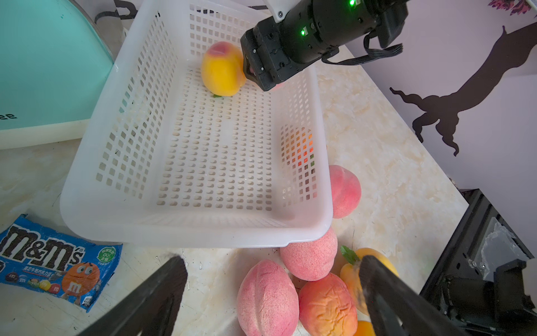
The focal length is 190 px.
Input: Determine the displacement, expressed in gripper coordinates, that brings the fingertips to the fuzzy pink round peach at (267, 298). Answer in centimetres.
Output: 0.3 centimetres to the left, 12.9 centimetres down, 5.8 centimetres forward
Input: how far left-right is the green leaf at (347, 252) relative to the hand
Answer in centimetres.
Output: 12.5 centimetres to the right
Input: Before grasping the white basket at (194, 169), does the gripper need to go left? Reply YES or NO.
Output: YES
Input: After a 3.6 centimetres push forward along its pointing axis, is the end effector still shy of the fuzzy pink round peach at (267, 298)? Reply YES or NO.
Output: YES
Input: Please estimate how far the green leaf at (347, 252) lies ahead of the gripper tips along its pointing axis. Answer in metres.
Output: 0.145 metres
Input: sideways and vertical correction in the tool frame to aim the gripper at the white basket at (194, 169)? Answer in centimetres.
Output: 11.6 centimetres to the left, 5.4 centimetres down
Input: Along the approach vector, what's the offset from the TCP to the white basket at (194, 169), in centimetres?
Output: 19.1 centimetres
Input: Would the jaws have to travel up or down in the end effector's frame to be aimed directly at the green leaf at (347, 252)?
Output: down
